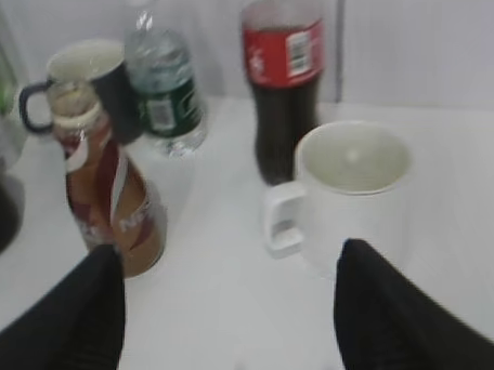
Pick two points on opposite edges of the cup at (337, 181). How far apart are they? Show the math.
True span ≈ 11.1 cm
Edges: (331, 276), (342, 122)
Span in pixels = √((342 − 331)² + (276 − 122)²) = 154 px
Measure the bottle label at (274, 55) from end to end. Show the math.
True span ≈ 5.6 cm
Edges: (245, 58), (322, 52)
Span in pixels = √((322 − 245)² + (58 − 52)²) = 77 px
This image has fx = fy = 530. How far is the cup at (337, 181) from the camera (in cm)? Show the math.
Depth = focal length × true span ÷ span in pixels = 530 × 11.1 ÷ 154 = 38.2 cm
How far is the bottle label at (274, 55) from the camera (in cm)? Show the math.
Depth = focal length × true span ÷ span in pixels = 530 × 5.6 ÷ 77 = 38.5 cm
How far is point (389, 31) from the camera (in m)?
0.483
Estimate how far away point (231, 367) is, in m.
0.342
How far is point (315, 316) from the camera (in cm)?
36.3
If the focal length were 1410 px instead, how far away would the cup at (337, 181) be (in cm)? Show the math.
Depth = focal length × true span ÷ span in pixels = 1410 × 11.1 ÷ 154 = 101.6 cm
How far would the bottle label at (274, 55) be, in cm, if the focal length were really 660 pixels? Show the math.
Depth = focal length × true span ÷ span in pixels = 660 × 5.6 ÷ 77 = 48.0 cm
